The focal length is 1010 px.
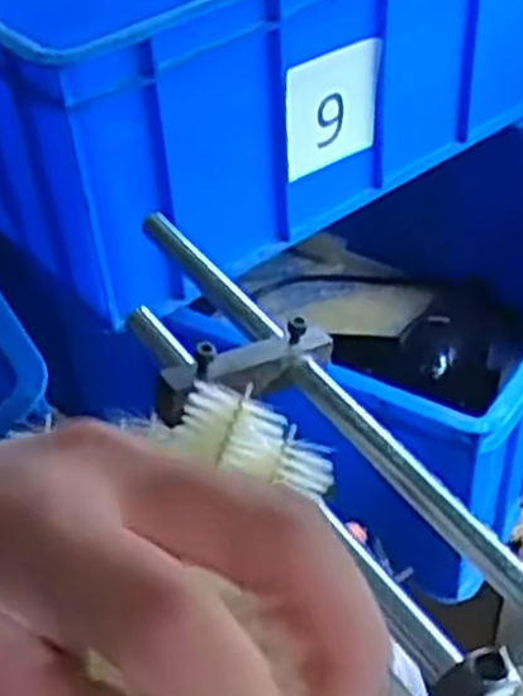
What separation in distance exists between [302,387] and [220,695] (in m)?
0.34

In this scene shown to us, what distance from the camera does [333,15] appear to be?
784mm

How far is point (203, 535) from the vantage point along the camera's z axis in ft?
0.57

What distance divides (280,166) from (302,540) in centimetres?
68.3

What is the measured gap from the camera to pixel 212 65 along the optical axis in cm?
73.0

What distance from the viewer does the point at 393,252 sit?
122.1 cm

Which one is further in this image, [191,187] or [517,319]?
[517,319]

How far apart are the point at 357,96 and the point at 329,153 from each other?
0.05 m

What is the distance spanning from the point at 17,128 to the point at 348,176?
12.04 inches

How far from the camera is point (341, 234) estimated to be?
3.987ft

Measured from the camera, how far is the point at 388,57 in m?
0.85

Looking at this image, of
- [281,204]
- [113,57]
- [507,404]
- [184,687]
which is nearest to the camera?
[184,687]

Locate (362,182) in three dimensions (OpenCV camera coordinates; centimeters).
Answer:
(9.2, -15.0, 91.0)

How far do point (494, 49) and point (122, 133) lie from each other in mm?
424

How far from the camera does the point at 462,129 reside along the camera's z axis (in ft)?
3.20

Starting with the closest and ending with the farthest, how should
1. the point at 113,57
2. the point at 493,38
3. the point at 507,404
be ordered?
the point at 113,57 < the point at 507,404 < the point at 493,38

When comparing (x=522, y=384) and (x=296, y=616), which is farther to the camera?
(x=522, y=384)

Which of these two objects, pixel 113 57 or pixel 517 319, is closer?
pixel 113 57

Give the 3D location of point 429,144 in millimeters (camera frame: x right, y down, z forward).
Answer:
(160, -193, 955)

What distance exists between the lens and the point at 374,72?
85.3cm

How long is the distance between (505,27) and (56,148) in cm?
47.4

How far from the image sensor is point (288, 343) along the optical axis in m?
0.50

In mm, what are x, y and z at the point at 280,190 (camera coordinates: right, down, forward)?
(16, -132, 838)
